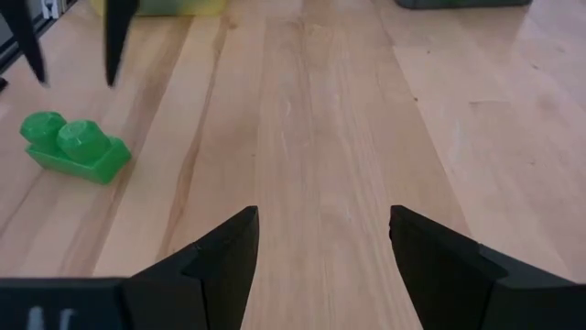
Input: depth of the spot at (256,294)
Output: 16.3 cm
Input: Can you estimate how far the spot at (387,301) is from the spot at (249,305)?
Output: 7.5 cm
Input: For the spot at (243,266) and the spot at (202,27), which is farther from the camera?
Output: The spot at (202,27)
